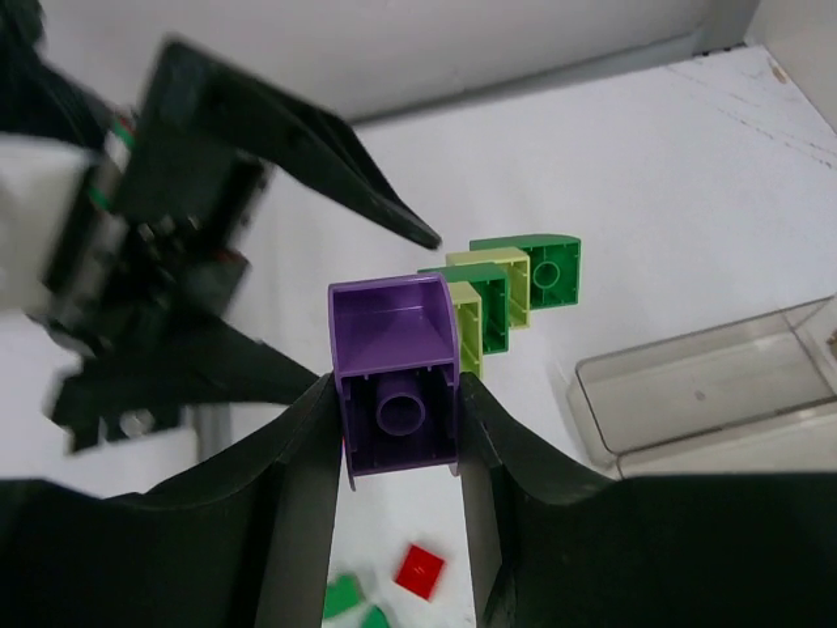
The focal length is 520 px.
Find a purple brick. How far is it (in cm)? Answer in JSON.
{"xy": [394, 326], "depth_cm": 14.5}
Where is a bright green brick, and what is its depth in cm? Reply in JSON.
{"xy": [553, 254], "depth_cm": 22.9}
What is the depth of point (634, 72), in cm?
64.3
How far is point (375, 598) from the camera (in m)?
0.406
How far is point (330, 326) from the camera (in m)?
0.139
